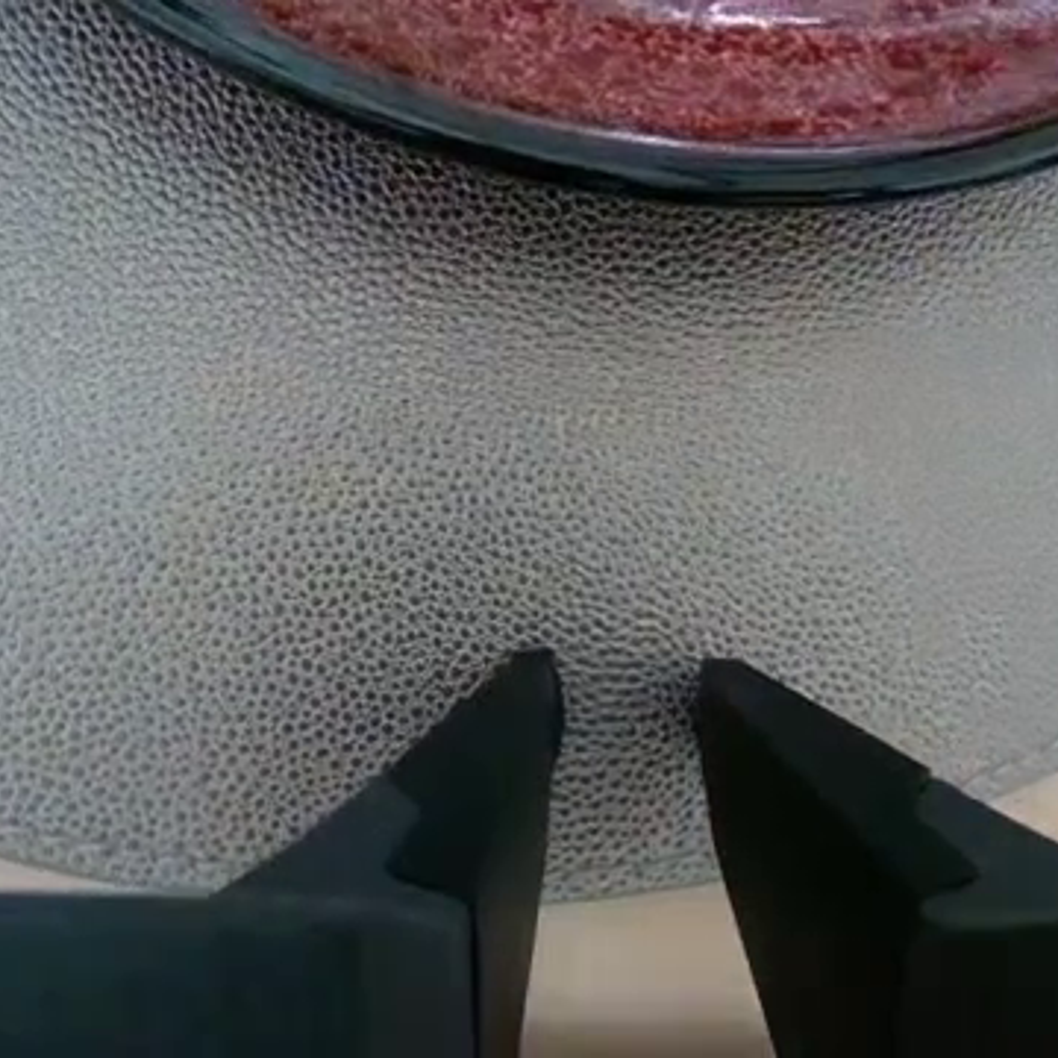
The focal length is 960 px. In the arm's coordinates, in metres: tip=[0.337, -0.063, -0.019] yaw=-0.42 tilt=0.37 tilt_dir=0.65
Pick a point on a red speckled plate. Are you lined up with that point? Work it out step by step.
Red speckled plate: at (686, 98)
Where the gripper would land: (634, 705)
Error right in the image ≈ 0.005 m
Error up in the image ≈ 0.068 m
Image right, in the arm's axes = (cos(yaw), sin(yaw)) = (cos(-0.42), sin(-0.42)) = (0.913, -0.408)
Image up, in the arm's axes = (-sin(yaw), cos(yaw)) = (0.408, 0.913)
Move = error right * image right + error up * image up = 0.005 * (0.913, -0.408) + 0.068 * (0.408, 0.913) = (0.032, 0.060) m
Target = tip + move = (0.337, -0.063) + (0.032, 0.060) = (0.369, -0.003) m
Distance to move = sqrt(0.032^2 + 0.060^2) = 0.068 m
Lined up (within 0.02 m)? 0.068 >= 0.02, so no
